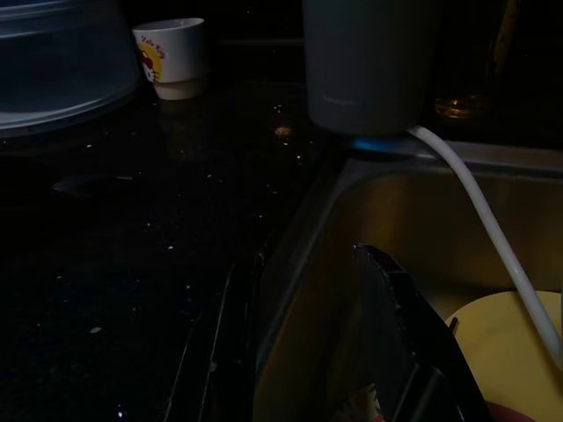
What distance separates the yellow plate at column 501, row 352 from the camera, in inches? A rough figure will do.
about 13 inches
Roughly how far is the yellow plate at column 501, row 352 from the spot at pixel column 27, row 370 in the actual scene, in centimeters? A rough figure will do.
about 39 centimeters
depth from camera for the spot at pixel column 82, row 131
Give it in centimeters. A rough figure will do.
about 39 centimeters
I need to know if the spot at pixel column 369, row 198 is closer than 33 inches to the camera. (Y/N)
Y
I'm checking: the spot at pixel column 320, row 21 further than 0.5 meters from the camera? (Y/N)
N
